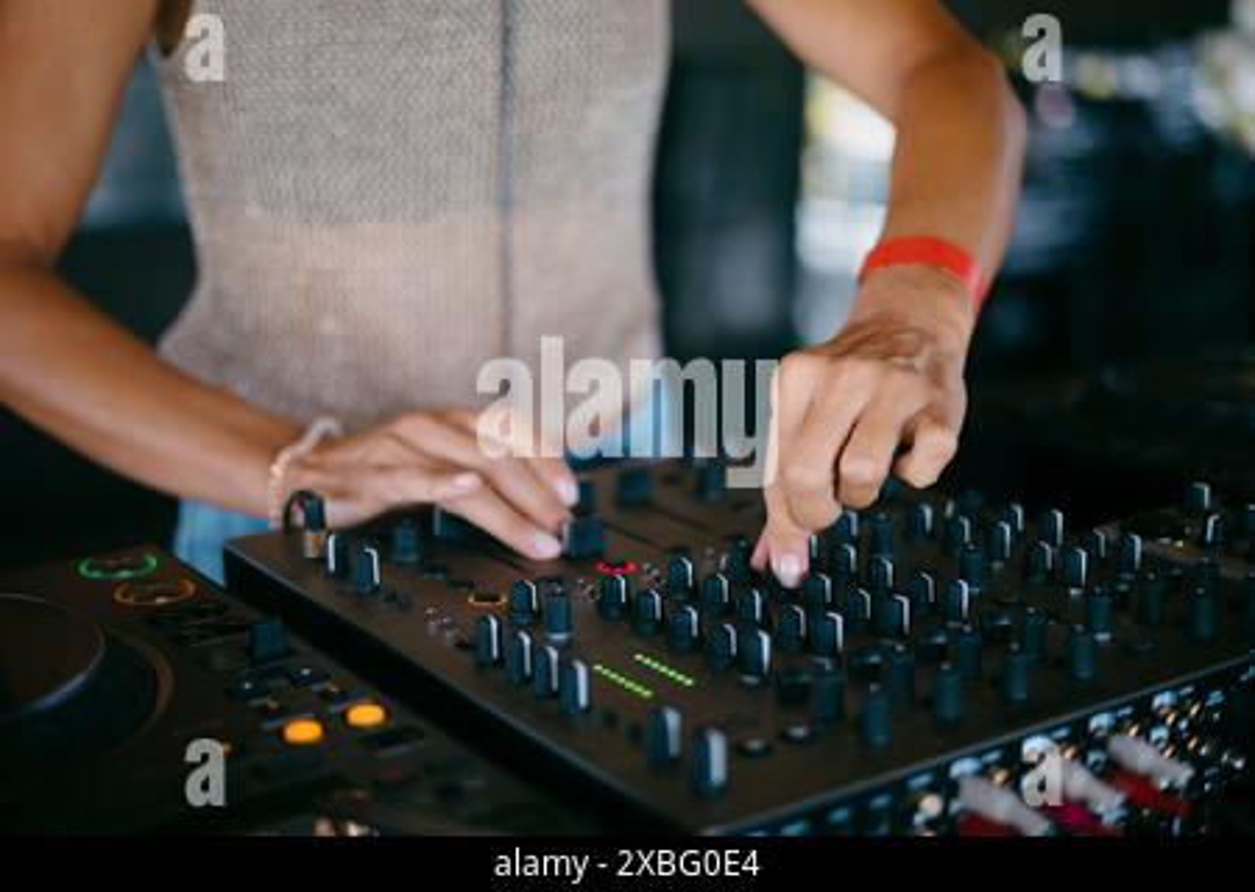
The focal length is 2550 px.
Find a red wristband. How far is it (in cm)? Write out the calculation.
Location: (930, 260)
Edges: (874, 249), (988, 282)
Size in pixels = √((988 - 874)² + (282 - 249)²) = 119 px
True size ≈ 5.8 cm
Depth = focal length × true size / size in pixels = 2550 × 5.8 / 119 = 124.3 cm
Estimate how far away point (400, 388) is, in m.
1.508
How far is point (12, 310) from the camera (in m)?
1.261
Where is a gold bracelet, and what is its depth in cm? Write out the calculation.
Location: (288, 458)
Edges: (269, 517), (324, 419)
Size in pixels = √((324 - 269)² + (517 - 419)²) = 112 px
True size ≈ 5.7 cm
Depth = focal length × true size / size in pixels = 2550 × 5.7 / 112 = 129.8 cm
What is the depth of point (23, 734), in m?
0.945
